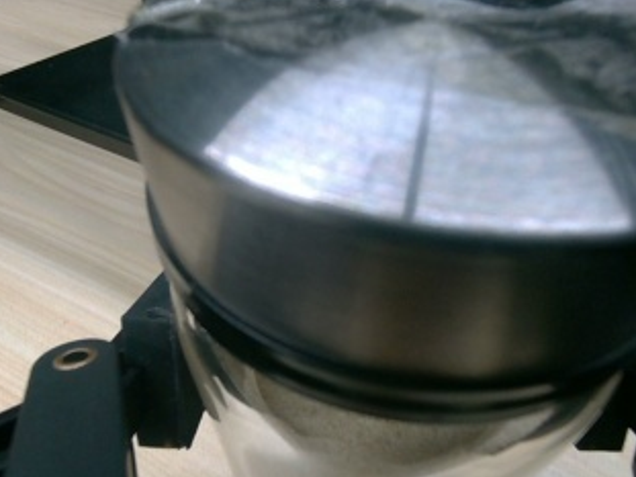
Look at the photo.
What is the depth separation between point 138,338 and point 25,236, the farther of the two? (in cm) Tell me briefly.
Estimated 17.0 cm.
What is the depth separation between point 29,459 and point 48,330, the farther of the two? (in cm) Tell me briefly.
Estimated 15.4 cm.
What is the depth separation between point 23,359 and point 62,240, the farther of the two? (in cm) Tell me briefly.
Estimated 5.0 cm.
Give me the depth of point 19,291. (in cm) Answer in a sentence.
The depth is 21.7 cm.
